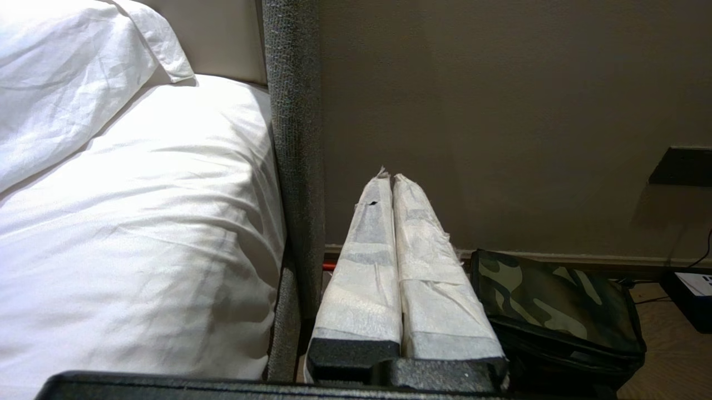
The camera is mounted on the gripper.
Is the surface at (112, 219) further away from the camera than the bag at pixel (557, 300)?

No

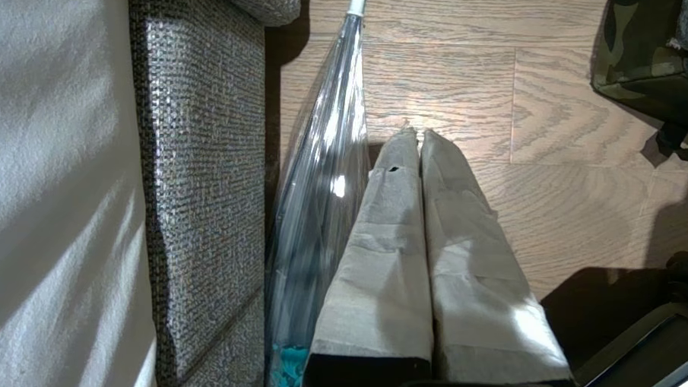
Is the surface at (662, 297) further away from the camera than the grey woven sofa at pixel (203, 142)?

Yes

